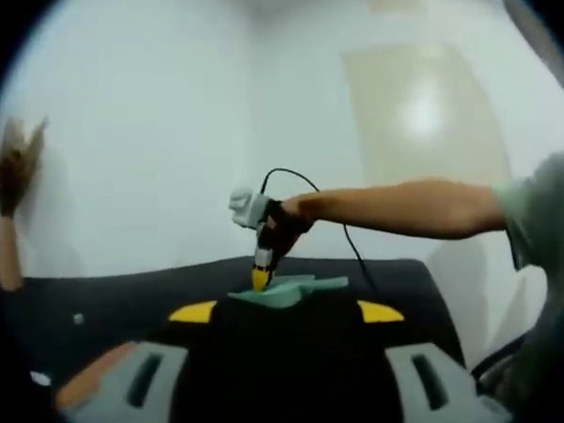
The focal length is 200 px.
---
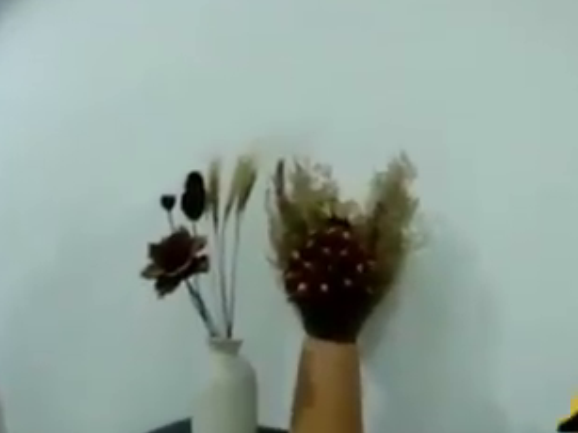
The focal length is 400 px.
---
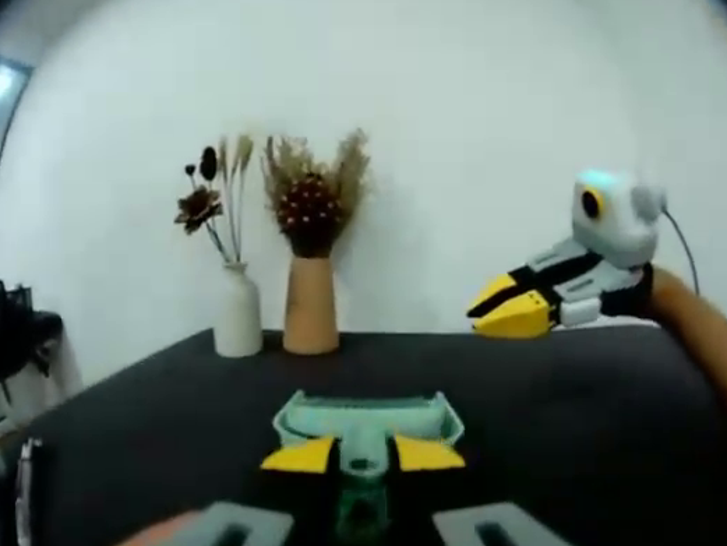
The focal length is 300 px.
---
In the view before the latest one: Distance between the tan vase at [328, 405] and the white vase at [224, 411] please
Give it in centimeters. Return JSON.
{"result_cm": 10.9}
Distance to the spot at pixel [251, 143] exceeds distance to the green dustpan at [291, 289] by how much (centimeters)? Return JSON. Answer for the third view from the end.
{"result_cm": 59.2}
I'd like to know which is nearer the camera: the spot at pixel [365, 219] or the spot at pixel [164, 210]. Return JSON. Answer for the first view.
{"result": "spot at pixel [365, 219]"}
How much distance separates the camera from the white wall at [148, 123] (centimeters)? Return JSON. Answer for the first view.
{"result_cm": 46.9}
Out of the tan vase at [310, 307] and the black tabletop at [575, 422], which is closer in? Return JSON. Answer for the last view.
{"result": "black tabletop"}
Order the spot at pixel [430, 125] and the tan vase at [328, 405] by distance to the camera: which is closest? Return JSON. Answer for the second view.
{"result": "tan vase at [328, 405]"}
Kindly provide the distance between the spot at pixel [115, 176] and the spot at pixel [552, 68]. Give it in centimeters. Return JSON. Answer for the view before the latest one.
{"result_cm": 79.3}
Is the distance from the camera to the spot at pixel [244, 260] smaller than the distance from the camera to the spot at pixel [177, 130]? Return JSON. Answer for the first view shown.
{"result": false}
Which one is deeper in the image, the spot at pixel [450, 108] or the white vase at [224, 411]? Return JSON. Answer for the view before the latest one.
{"result": "spot at pixel [450, 108]"}
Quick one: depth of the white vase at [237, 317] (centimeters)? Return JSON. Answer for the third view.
{"result_cm": 38.6}
